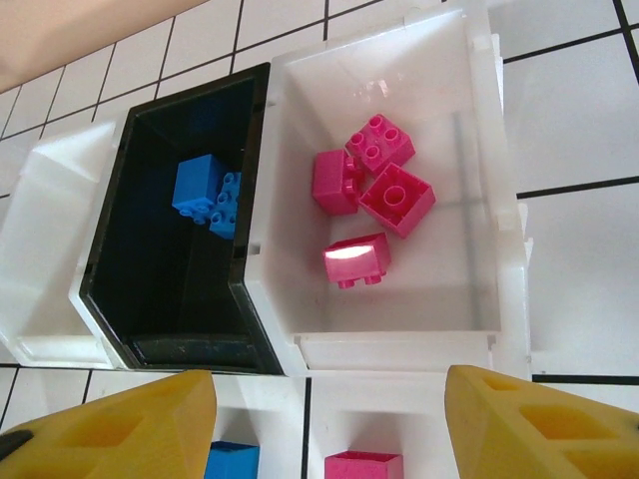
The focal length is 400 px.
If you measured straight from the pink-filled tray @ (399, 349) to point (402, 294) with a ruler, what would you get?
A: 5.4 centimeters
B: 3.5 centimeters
A

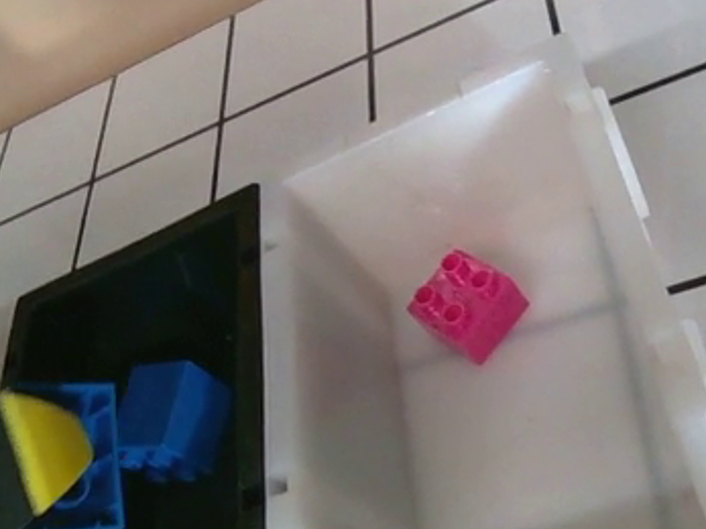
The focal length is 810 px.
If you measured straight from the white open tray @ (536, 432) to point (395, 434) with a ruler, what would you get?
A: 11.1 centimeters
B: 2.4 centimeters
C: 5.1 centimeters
C

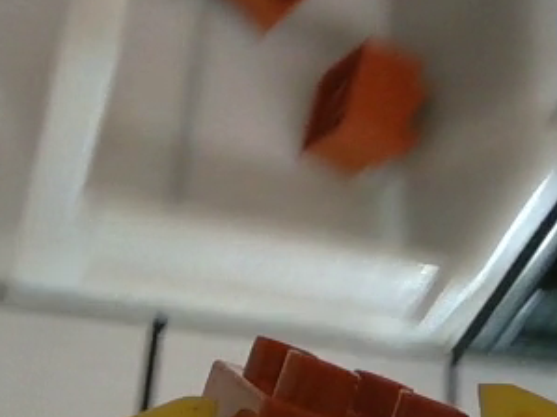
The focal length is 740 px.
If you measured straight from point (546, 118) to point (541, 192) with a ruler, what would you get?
1.9 centimeters.

